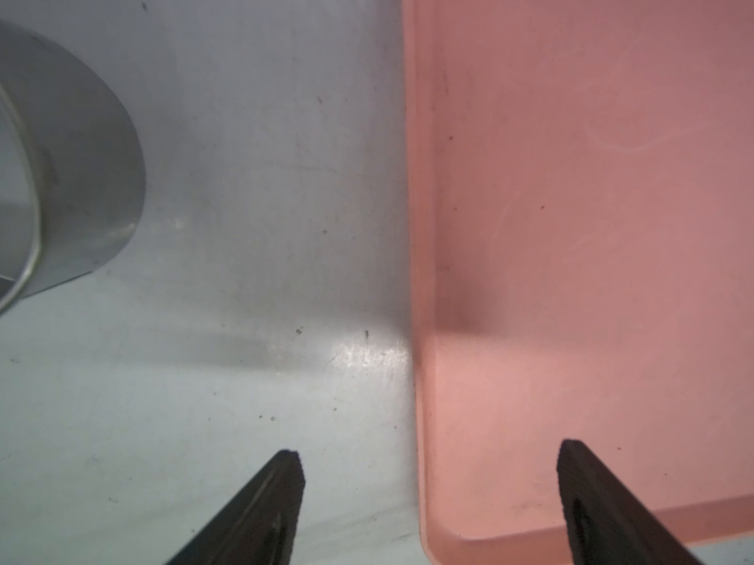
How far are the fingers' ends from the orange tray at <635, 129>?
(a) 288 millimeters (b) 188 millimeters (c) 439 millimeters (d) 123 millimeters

(d)

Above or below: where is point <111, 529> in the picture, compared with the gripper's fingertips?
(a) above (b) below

(b)

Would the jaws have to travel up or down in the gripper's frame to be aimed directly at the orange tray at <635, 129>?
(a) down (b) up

(b)

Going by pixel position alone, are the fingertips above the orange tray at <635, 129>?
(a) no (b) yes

(a)

